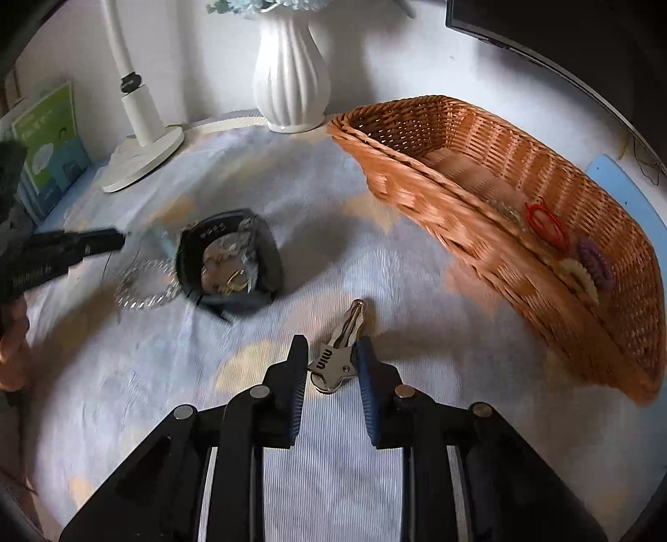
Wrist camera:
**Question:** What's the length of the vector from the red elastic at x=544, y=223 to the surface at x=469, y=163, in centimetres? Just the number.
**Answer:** 10.4

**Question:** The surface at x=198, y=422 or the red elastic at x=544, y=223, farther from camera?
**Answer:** red elastic at x=544, y=223

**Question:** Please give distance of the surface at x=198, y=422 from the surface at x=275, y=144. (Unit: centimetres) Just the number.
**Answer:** 28.5

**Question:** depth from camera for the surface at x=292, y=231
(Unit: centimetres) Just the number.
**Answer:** 18.3

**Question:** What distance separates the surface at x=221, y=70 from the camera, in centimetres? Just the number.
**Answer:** 27.5

